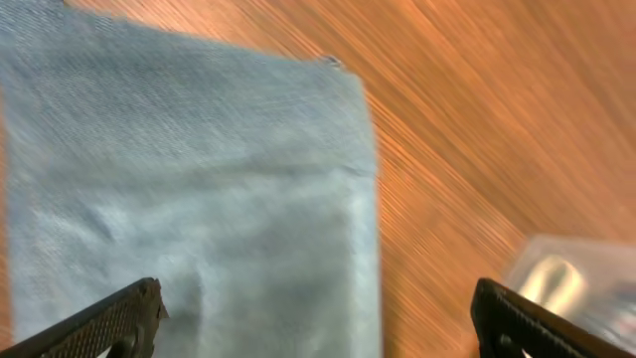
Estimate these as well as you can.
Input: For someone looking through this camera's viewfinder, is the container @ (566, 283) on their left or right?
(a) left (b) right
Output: (b) right
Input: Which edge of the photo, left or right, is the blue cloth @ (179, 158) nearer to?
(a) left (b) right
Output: (a) left
